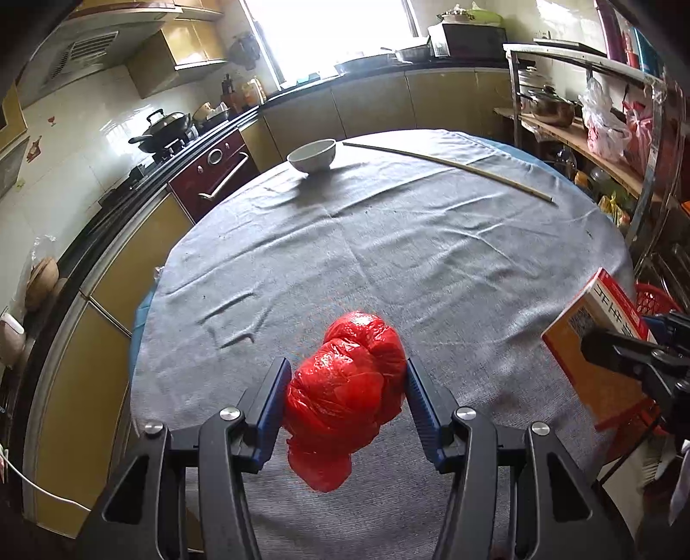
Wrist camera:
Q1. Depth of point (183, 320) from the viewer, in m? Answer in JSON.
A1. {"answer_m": 0.359}

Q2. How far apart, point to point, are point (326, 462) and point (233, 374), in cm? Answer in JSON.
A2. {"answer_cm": 21.7}

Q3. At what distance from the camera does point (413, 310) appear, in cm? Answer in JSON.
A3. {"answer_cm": 25.7}

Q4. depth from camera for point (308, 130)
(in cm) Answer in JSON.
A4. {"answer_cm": 132.2}

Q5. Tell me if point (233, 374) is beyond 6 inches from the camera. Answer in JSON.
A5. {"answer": true}

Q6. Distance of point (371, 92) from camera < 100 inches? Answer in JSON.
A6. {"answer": true}

